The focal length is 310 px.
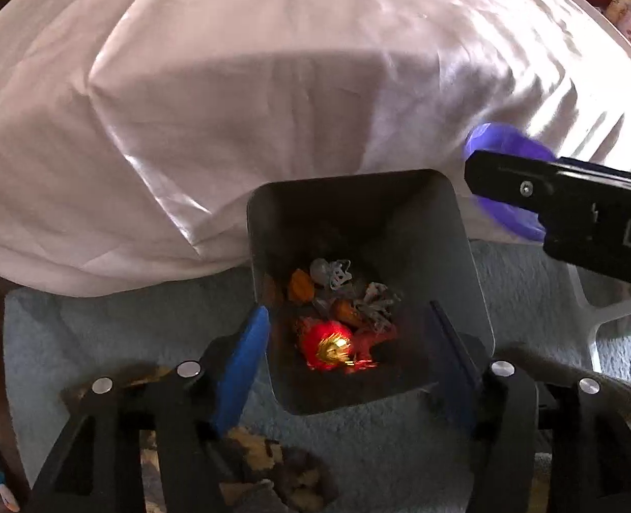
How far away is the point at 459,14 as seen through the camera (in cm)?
14.9

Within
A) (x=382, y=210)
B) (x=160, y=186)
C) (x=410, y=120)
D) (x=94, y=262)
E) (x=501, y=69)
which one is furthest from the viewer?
(x=382, y=210)

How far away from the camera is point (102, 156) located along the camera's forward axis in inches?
6.27

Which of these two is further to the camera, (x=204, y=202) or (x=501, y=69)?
(x=204, y=202)

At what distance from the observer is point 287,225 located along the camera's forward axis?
0.358 metres

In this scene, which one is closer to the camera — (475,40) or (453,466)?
(475,40)

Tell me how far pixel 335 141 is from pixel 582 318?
25.52 inches

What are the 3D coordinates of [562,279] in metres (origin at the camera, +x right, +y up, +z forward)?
(0.509, -0.061, 0.504)

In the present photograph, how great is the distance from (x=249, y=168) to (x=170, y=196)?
6.5 centimetres

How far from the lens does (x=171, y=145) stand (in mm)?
173

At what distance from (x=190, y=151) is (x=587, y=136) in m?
0.325

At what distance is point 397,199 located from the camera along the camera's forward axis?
1.081 ft

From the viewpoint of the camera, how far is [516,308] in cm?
48.4

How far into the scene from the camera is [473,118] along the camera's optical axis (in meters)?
0.178

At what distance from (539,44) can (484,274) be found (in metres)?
0.426

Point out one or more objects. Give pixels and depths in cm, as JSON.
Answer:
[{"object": "bin", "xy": [265, 226], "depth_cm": 28.1}]

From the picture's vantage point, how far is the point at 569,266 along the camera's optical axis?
0.510 m

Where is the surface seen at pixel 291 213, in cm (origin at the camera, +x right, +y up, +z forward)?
(-2.6, 4.5, 33.0)
